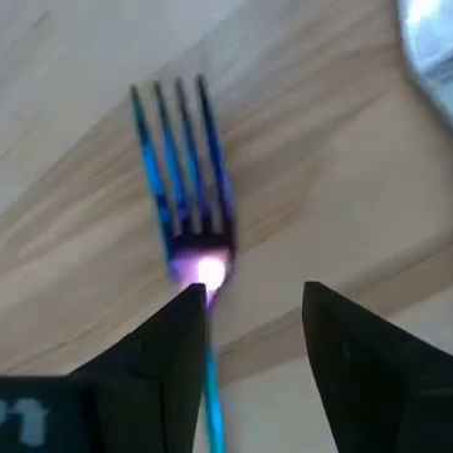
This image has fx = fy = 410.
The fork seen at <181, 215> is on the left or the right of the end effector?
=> left
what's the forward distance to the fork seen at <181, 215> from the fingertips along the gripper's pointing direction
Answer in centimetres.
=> Looks like 3.1 cm.
